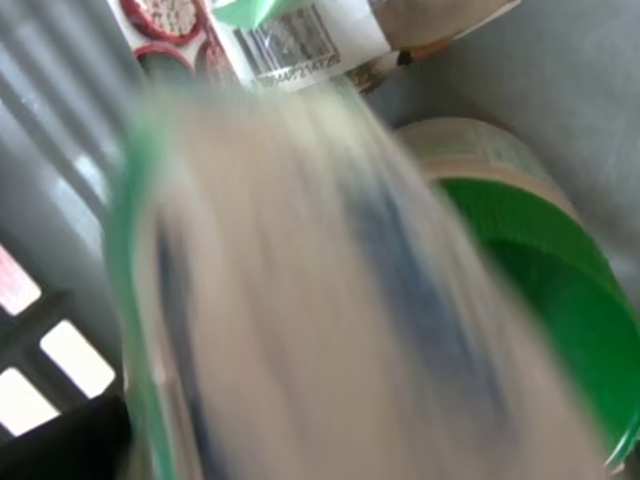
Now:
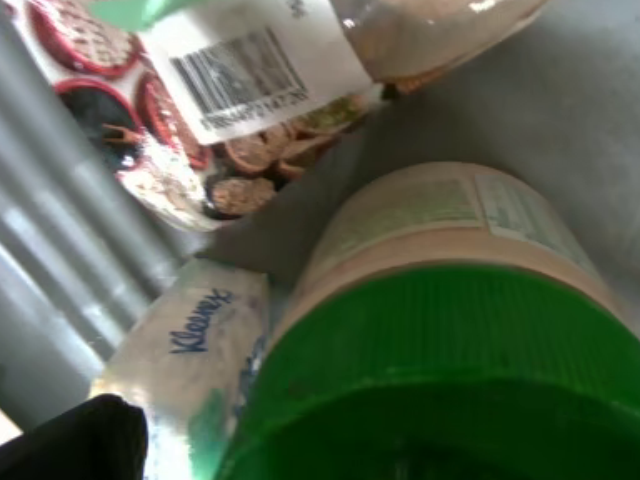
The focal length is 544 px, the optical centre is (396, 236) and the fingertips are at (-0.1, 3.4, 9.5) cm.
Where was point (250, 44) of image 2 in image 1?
[298, 18]
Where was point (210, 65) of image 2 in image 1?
[265, 35]
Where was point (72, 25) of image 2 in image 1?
[150, 2]
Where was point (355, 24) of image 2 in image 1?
[380, 3]
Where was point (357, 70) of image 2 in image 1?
[380, 40]
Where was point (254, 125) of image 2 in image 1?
[295, 84]
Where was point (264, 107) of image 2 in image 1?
[305, 69]
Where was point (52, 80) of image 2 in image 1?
[133, 46]
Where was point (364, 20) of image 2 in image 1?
[386, 1]
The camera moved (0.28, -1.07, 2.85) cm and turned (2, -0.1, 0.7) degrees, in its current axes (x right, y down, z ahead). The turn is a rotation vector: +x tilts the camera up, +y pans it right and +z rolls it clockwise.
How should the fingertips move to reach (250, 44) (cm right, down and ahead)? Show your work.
Same point in image 1: (298, 18)
Lens distortion: small
Corrected for the turn = (298, 18) rotated by (-2, 0.1, -0.7) degrees = (298, 41)
Parallax in x = 298 - 250 = 48 px
Pixels from centre = 298 - 396 = -98 px
Depth = (focal length * move right - pixels from centre * move ahead) / parallax = (544 * 0.28 - (-98) * 2.85) / 48 = (152.32 - (-279.3)) / 48 = 431.62 / 48 = 9.0 cm
Right of the camera = (x - centre x) * depth / focal length = (250 - 396) * 9.0 / 544 = -2.4 cm
Down from the camera = (y - centre y) * depth / focal length = (44 - 236) * 9.0 / 544 = -3.2 cm
From the fingertips = (right, down, depth) - fingertips = (-2.4, -3.2, 9.0) - (-0.1, 3.4, 9.5) = (-2.3, -6.6, -0.5) cm
Would closing now pinch that exact spot? no
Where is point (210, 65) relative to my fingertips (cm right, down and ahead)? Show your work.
Same point in image 1: (265, 35)
Lens distortion: small
Corrected for the turn = (265, 35) rotated by (-2, 0.1, -0.7) degrees = (265, 58)
Parallax in x = 265 - 210 = 55 px
Pixels from centre = 265 - 396 = -131 px
Depth = (focal length * move right - pixels from centre * move ahead) / parallax = (544 * 0.28 - (-131) * 2.85) / 55 = (152.32 - (-373.35)) / 55 = 525.67 / 55 = 9.6 cm
Right of the camera = (x - centre x) * depth / focal length = (210 - 396) * 9.6 / 544 = -3.3 cm
Down from the camera = (y - centre y) * depth / focal length = (65 - 236) * 9.6 / 544 = -3.0 cm
From the fingertips = (right, down, depth) - fingertips = (-3.3, -3.0, 9.6) - (-0.1, 3.4, 9.5) = (-3.2, -6.4, 0.1) cm
Would closing now pinch that exact spot? no
